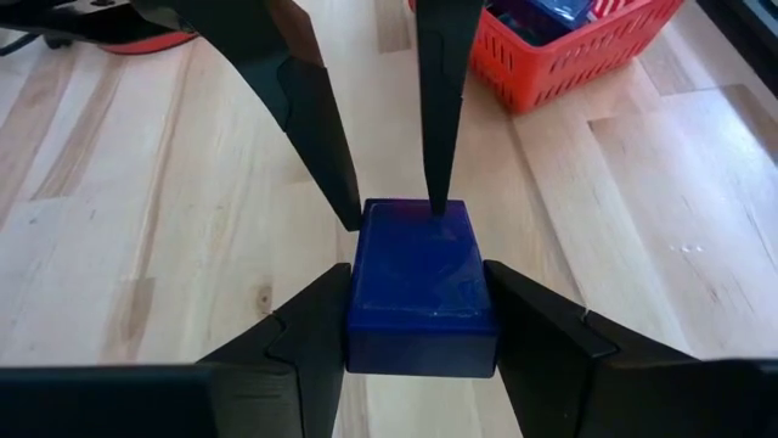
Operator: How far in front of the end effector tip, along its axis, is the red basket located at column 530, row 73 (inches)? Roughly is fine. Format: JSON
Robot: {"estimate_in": 4}
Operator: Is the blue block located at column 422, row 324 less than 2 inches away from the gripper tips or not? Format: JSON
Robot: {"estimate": true}
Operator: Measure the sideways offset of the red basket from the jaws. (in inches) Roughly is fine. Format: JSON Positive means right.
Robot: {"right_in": 2}
